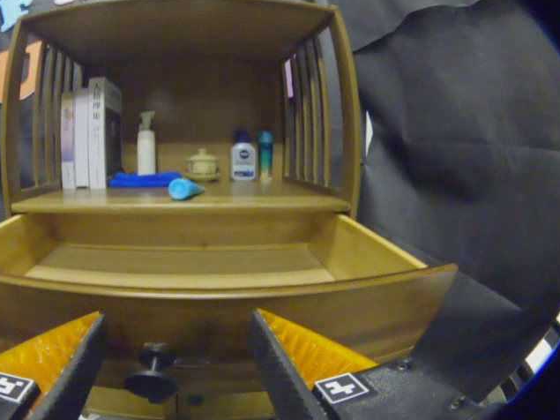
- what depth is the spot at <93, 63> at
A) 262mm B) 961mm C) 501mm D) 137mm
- C) 501mm
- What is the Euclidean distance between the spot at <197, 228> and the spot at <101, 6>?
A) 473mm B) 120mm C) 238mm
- A) 473mm
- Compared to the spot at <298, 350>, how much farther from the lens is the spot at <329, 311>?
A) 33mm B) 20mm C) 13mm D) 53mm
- D) 53mm
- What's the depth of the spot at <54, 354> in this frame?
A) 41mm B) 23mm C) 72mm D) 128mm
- C) 72mm
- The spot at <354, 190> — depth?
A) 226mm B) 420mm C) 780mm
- B) 420mm
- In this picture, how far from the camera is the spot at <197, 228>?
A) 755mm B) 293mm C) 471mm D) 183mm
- C) 471mm
